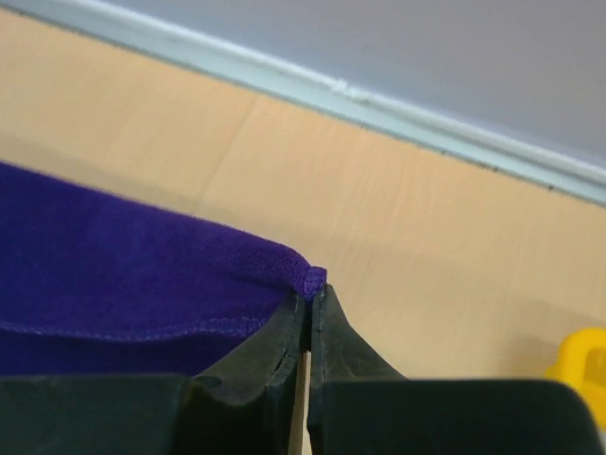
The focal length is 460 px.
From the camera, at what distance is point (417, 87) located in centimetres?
38.2

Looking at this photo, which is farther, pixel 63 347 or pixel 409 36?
pixel 409 36

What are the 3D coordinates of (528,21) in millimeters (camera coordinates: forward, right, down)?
(295, 148, -135)

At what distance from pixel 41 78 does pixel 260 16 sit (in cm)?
20.1

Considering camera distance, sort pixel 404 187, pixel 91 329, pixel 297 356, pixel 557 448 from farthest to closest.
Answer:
pixel 404 187
pixel 91 329
pixel 297 356
pixel 557 448

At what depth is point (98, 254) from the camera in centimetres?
20.3

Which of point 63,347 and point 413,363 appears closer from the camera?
point 63,347

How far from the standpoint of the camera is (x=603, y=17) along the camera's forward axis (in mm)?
274

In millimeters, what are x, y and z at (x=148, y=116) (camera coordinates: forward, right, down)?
(396, -130, -93)

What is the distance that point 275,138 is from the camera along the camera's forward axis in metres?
0.385

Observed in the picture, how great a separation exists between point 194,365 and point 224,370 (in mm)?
110

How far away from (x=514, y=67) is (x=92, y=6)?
386mm

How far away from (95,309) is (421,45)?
0.288 m

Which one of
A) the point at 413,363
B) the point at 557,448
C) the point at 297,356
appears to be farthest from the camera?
the point at 413,363

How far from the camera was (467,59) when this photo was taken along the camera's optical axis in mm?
339

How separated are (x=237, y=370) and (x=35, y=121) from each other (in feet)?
1.297

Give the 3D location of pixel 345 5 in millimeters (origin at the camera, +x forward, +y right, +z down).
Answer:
(347, 32, -167)

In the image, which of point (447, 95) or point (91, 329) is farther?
point (447, 95)

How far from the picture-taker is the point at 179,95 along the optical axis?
1.334 ft

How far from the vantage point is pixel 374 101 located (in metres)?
0.400

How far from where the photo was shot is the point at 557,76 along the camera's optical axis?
0.319 metres

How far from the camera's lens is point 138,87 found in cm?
41.1

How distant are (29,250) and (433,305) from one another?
0.244 m
